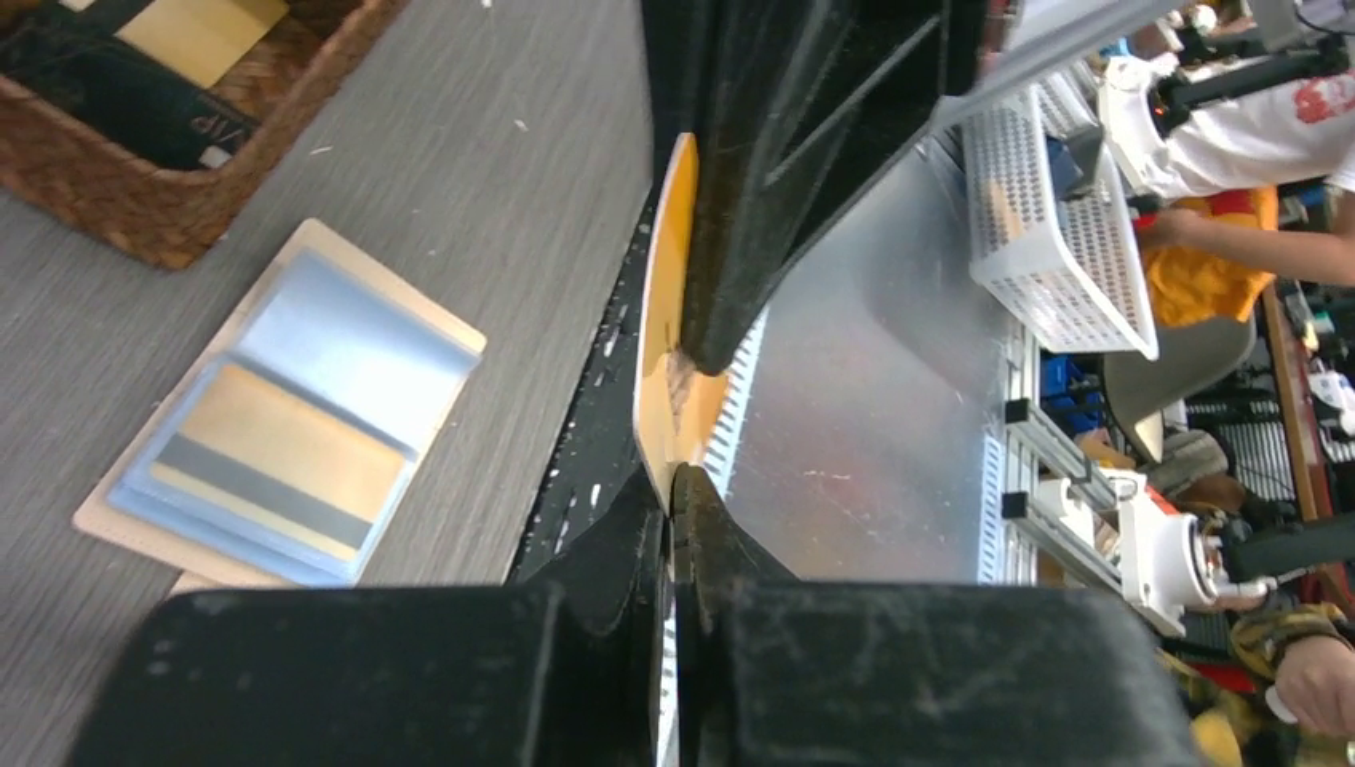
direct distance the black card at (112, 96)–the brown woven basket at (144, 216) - 6.6 cm.
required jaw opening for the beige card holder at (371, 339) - 10.3 cm.
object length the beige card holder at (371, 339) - 15.9 cm.
